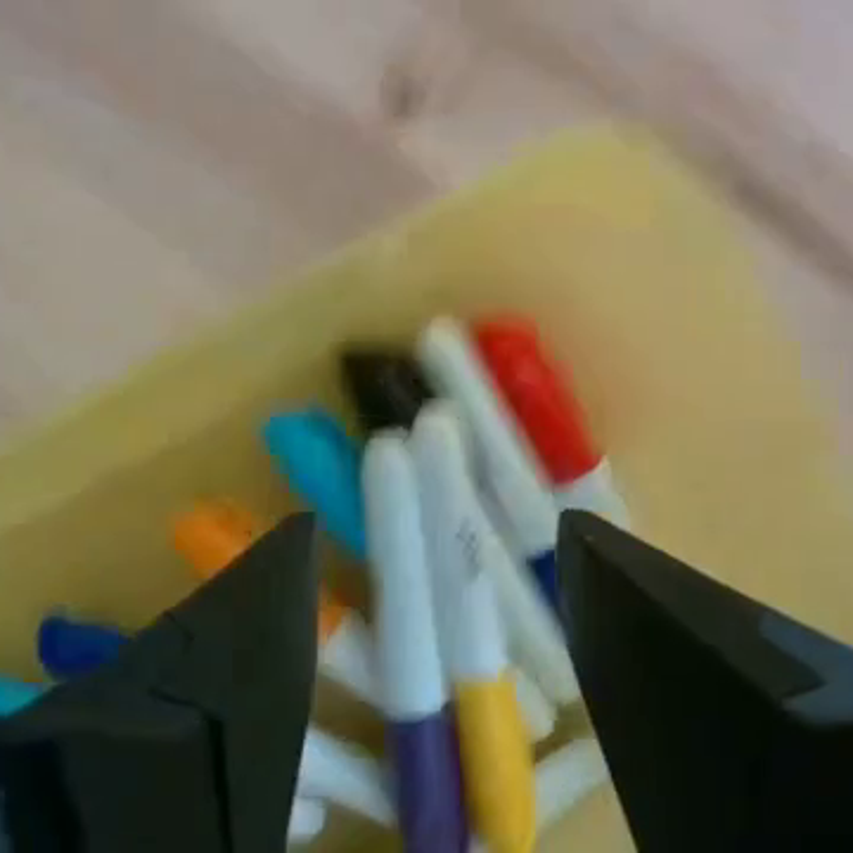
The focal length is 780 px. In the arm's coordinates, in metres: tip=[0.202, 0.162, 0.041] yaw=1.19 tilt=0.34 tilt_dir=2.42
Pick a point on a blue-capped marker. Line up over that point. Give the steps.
Blue-capped marker: at (313, 449)
Spot straight below the gripper: (412, 517)
Offset right in the image ≈ -0.018 m
Offset up in the image ≈ 0.012 m
Image right, in the arm's axes = (cos(yaw), sin(yaw)) = (cos(1.19), sin(1.19)) = (0.372, 0.928)
Image up, in the arm's axes = (-sin(yaw), cos(yaw)) = (-0.928, 0.372)
Move = offset right * image right + offset up * image up = -0.018 * (0.372, 0.928) + 0.012 * (-0.928, 0.372) = (-0.018, -0.012) m
Target = tip + move = (0.202, 0.162) + (-0.018, -0.012) = (0.184, 0.150) m
Distance to move = sqrt((-0.018)^2 + (-0.012)^2) = 0.022 m
Lined up before the move (within 0.02 m)? 0.022 >= 0.02, so no
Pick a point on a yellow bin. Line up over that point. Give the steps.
Yellow bin: at (586, 240)
Spot straight below the gripper: (412, 517)
Offset right in the image ≈ 0.043 m
Offset up in the image ≈ 0.058 m
Image right, in the arm's axes = (cos(yaw), sin(yaw)) = (cos(1.19), sin(1.19)) = (0.372, 0.928)
Image up, in the arm's axes = (-sin(yaw), cos(yaw)) = (-0.928, 0.372)
Move = offset right * image right + offset up * image up = 0.043 * (0.372, 0.928) + 0.058 * (-0.928, 0.372) = (-0.038, 0.061) m
Target = tip + move = (0.202, 0.162) + (-0.038, 0.061) = (0.164, 0.223) m
Distance to move = sqrt((-0.038)^2 + 0.061^2) = 0.072 m
Lined up before the move (within 0.02 m)? 0.072 >= 0.02, so no
